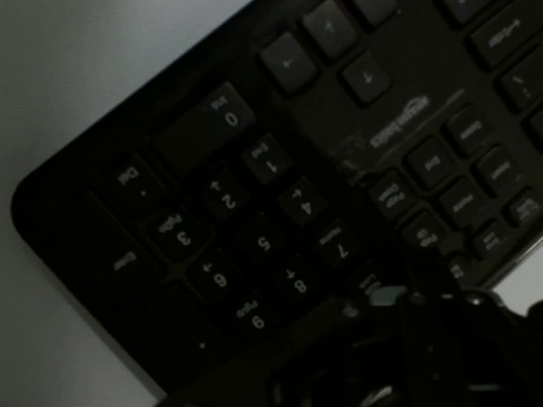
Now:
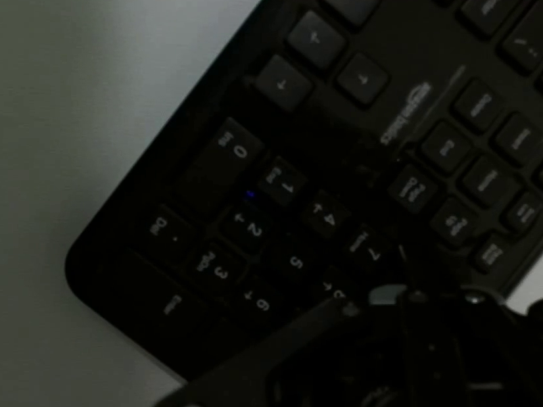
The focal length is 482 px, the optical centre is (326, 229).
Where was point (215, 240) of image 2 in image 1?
[185, 203]
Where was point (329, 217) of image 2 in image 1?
[306, 205]
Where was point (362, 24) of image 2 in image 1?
[377, 26]
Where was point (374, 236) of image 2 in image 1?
[346, 233]
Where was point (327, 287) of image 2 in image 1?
[290, 274]
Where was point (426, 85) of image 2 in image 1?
[424, 99]
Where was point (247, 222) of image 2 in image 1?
[222, 192]
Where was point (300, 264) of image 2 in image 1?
[267, 246]
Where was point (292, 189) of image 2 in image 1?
[275, 169]
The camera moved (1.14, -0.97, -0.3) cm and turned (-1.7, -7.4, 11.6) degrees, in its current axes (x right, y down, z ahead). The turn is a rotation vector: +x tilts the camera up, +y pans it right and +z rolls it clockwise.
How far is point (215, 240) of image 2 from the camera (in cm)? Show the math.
In image 1: (185, 203)
Lens distortion: small
Without the rotation = (185, 203) rotated by (1.7, 7.4, -11.6) degrees = (246, 212)
Disparity in x = 246 - 215 = 31 px
Pixels from centre = 246 - 326 = -80 px
Depth = (focal length × move right - pixels from centre × move ahead) / disparity = (482 × 1.14 - (-80) × (-0.3)) / 31 = (549.48 - 24) / 31 = 525.48 / 31 = 17.0 cm
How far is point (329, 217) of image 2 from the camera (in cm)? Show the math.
In image 1: (306, 205)
Lens distortion: small
Without the rotation = (306, 205) rotated by (1.7, 7.4, -11.6) degrees = (362, 189)
Disparity in x = 362 - 329 = 33 px
Pixels from centre = 362 - 326 = 36 px
Depth = (focal length × move right - pixels from centre × move ahead) / disparity = (482 × 1.14 - 36 × (-0.3)) / 33 = (549.48 - (-10.8)) / 33 = 560.28 / 33 = 17.0 cm
